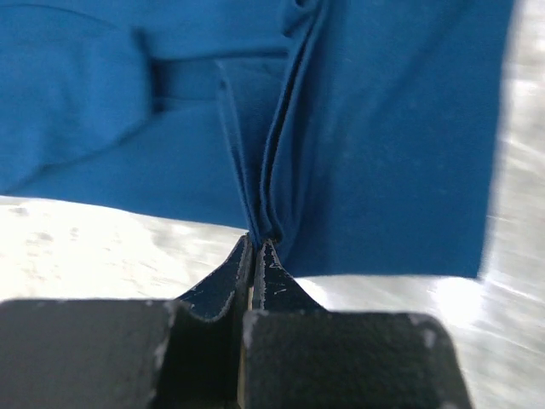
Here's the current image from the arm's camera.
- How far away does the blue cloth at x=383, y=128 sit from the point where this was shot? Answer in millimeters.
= 201
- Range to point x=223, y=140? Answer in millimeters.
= 229
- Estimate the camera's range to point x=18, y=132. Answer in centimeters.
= 26.1
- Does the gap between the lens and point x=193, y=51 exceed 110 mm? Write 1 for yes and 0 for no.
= 1
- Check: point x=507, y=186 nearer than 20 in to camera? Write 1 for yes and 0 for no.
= 1
